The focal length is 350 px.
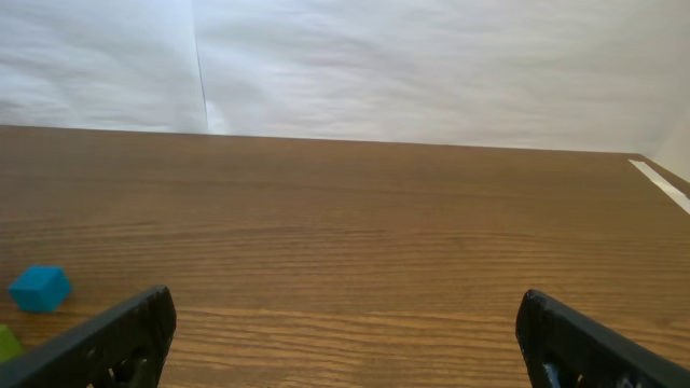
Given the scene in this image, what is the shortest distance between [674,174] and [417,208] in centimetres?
49.1

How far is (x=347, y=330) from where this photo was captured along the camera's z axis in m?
0.298

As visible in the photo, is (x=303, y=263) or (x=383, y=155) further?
(x=383, y=155)

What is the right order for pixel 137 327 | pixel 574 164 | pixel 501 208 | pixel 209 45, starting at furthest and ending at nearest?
pixel 574 164 → pixel 209 45 → pixel 501 208 → pixel 137 327

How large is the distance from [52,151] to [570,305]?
726 millimetres

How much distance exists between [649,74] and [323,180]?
22.69 inches

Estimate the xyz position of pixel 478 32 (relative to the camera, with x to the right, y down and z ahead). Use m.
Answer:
(0.210, -0.257, 0.547)

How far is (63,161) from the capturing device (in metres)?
0.522

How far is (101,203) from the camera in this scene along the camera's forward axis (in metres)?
0.437

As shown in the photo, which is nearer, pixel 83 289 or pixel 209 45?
pixel 83 289

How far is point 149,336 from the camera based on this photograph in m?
0.086

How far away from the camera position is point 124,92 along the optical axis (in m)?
0.592

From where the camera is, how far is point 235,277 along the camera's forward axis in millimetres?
343

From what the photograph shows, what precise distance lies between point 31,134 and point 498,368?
76.5 cm

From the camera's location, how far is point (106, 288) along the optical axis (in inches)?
12.73

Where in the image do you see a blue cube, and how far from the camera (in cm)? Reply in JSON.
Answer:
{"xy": [40, 288], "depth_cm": 28.9}

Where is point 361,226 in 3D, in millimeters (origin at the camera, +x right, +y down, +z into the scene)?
(22, 35, 424)

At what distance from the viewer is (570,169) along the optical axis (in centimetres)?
58.9
